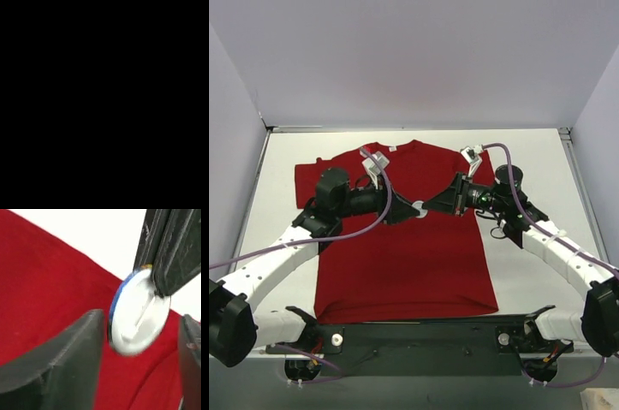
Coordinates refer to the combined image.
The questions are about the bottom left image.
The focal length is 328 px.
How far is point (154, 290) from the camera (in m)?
0.14
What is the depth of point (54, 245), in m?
0.43
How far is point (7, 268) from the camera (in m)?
0.38
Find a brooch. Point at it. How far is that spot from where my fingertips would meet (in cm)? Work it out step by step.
Where the fingertips would meet: pixel (139, 320), depth ~ 14.9 cm
Brooch: pixel (134, 316), depth ~ 14.1 cm
Ahead = object depth - fingertip depth = 14.1 - 14.9 = -0.8 cm
Right of the fingertips ~ -0.2 cm
Down from the fingertips ~ -0.2 cm
Straight-line distance = sqrt(ahead**2 + right**2 + down**2) = sqrt((-0.8)**2 + (-0.2)**2 + (-0.2)**2) = 0.8 cm
